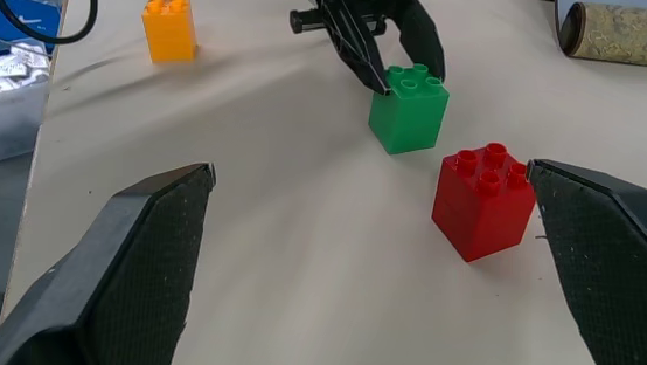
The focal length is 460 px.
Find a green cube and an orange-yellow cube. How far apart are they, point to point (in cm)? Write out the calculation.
Green cube: at (407, 117), depth: about 25.5 cm
Orange-yellow cube: at (167, 18), depth: about 33.1 cm
Offset across the image: about 17.9 cm
Depth offset = 33.1 - 25.5 = 7.6 cm
Distance = sqrt(offset across the image^2 + depth offset^2) = sqrt(17.9^2 + 7.6^2) = 19.4 cm
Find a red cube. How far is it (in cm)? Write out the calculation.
Position in the image: (484, 201)
Opposite edges: (463, 150), (500, 250)
Span in pixels = sqrt((500 - 463)^2 + (250 - 150)^2) = 107 px
Actual span: about 4.7 cm
Depth = focal length * actual span / span in pixels = 460 * 4.7 / 107 = 20.2 cm
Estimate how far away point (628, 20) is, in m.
0.368
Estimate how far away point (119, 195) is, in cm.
7.6
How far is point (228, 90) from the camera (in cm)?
31.8
